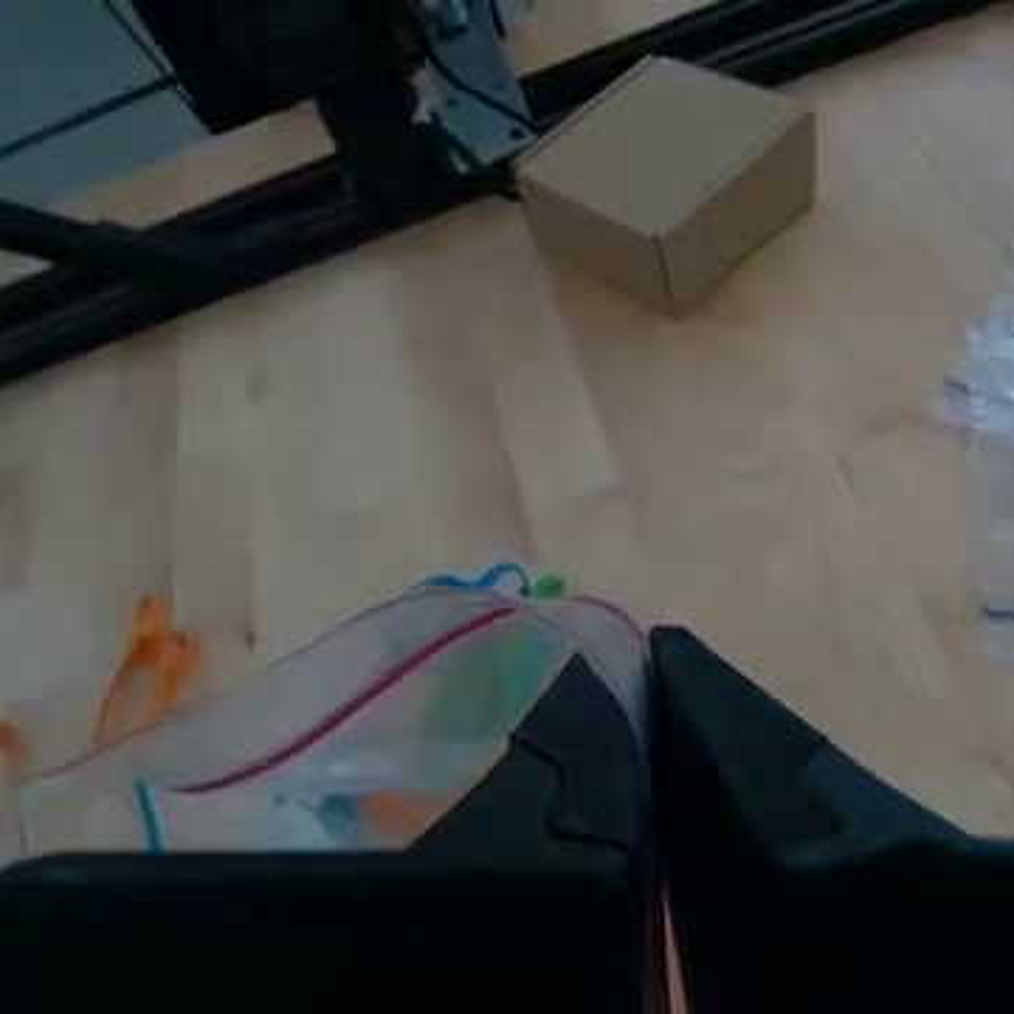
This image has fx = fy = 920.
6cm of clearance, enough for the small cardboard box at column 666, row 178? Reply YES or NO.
NO
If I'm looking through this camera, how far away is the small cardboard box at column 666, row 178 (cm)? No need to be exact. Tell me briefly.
The camera is 42cm from the small cardboard box at column 666, row 178.
